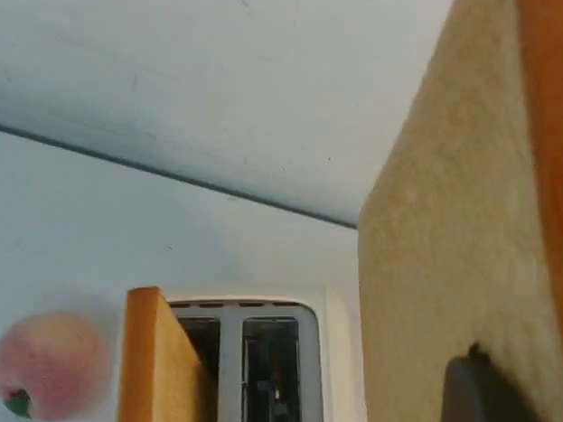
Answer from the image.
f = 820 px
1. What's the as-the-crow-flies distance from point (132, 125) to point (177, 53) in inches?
My estimate is 4 in.
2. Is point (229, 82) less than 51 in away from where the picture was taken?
yep
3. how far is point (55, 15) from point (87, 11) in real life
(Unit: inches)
Around 1 in.
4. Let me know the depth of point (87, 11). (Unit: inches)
Estimated at 21 in.
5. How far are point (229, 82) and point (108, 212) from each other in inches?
Around 5 in, point to point.
